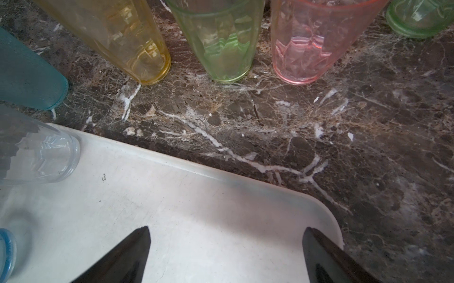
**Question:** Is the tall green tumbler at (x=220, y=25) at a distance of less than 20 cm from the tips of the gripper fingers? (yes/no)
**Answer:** yes

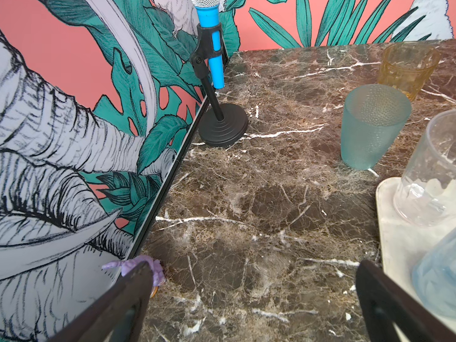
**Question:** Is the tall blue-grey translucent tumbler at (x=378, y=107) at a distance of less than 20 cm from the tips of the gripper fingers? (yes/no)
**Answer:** no

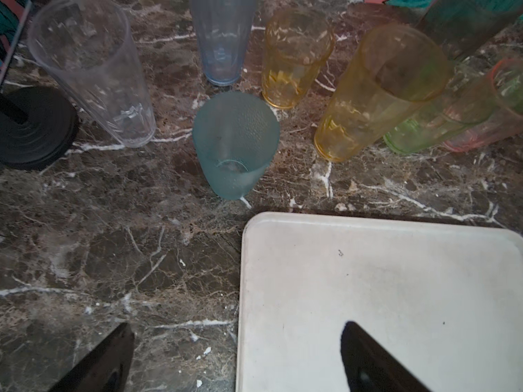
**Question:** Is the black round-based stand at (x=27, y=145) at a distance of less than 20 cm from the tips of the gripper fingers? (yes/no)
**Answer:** no

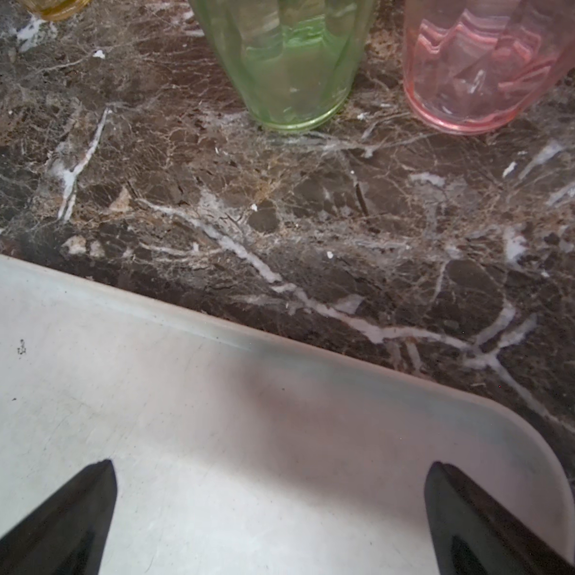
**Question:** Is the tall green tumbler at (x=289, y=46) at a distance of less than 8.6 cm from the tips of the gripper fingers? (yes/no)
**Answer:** no

